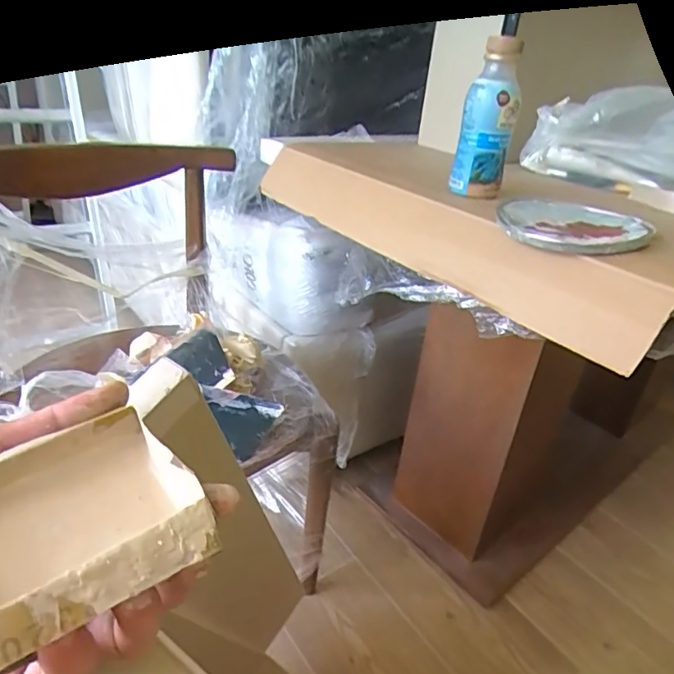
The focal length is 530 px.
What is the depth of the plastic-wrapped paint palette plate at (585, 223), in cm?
56.3
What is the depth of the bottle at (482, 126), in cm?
60.9
